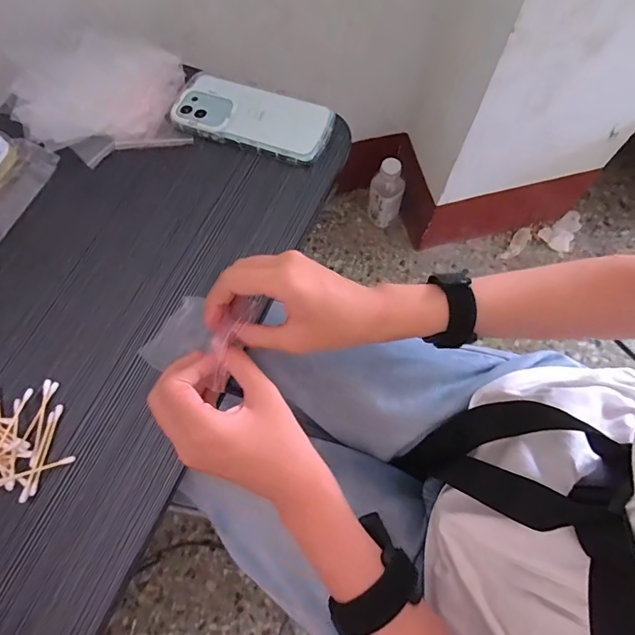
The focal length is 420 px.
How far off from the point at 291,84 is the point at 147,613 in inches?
36.77

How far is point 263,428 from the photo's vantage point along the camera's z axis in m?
0.274

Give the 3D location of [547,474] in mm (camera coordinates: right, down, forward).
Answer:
(173, 118, 317)

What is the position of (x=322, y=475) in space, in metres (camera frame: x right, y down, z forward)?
(0.003, 0.107, 0.285)

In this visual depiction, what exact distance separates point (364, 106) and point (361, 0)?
0.586 feet

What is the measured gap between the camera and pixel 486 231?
93.4 cm

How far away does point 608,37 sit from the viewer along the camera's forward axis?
1.780ft

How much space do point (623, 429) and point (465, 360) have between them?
0.442ft

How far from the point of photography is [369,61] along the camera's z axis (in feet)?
2.143

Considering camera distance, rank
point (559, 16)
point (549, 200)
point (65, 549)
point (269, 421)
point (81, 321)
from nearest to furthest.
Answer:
1. point (269, 421)
2. point (65, 549)
3. point (81, 321)
4. point (559, 16)
5. point (549, 200)

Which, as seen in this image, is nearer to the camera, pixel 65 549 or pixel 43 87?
pixel 65 549

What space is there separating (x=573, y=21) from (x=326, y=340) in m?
0.510

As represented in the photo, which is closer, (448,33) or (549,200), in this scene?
(448,33)

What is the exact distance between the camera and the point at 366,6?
573mm

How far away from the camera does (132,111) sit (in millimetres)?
445

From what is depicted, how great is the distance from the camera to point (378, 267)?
0.928 m

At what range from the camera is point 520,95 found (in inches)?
23.55

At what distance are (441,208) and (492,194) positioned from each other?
0.341 ft

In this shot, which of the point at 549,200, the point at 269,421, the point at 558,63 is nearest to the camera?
the point at 269,421

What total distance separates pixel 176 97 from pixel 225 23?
0.795 ft

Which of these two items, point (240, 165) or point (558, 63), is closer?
point (240, 165)

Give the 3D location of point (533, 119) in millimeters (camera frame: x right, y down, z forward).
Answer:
(336, -308, 654)

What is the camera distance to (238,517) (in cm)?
37.1
